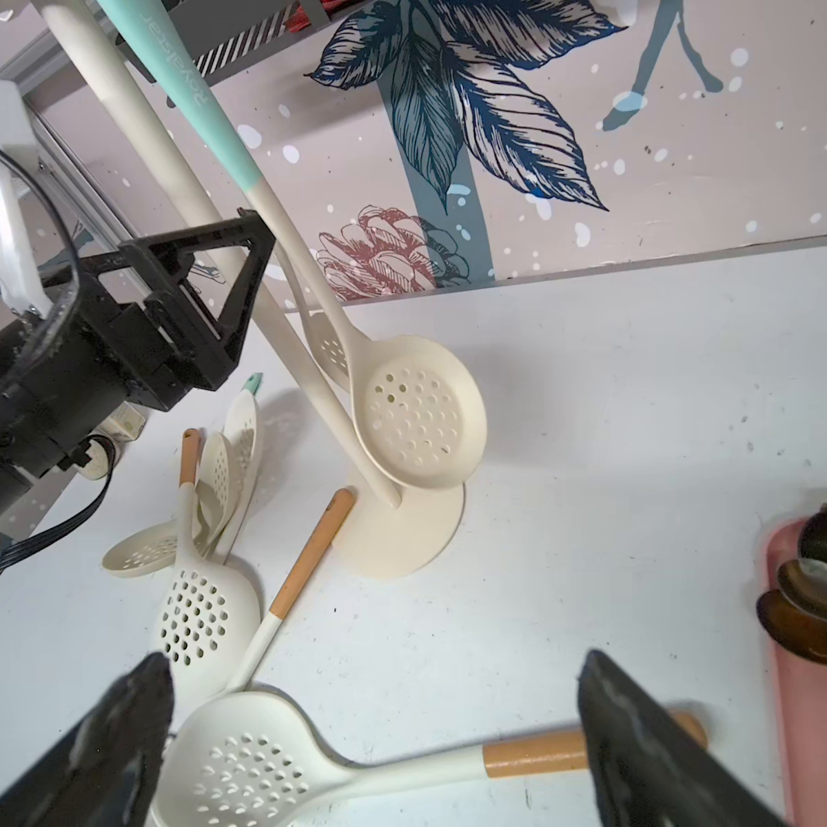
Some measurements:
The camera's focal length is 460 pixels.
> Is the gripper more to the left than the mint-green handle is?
No
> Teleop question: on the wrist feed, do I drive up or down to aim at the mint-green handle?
up
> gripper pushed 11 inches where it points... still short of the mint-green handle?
No
